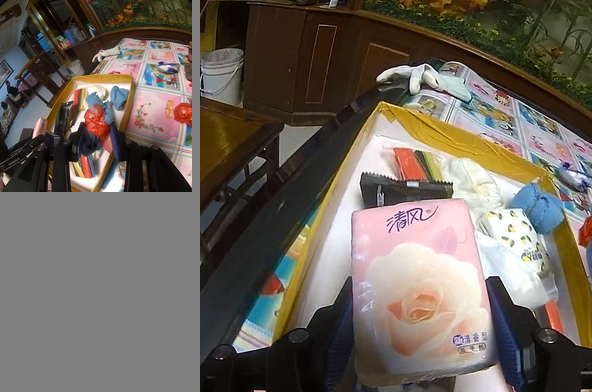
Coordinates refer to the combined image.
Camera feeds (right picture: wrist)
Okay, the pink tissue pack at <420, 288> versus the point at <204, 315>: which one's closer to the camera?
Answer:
pink tissue pack at <420, 288>
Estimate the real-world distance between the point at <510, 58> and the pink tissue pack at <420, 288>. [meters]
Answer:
1.446
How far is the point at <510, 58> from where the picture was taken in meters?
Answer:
1.201
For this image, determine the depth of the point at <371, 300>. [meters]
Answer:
0.099
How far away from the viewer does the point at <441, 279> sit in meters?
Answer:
0.099
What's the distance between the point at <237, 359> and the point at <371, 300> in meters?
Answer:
0.055
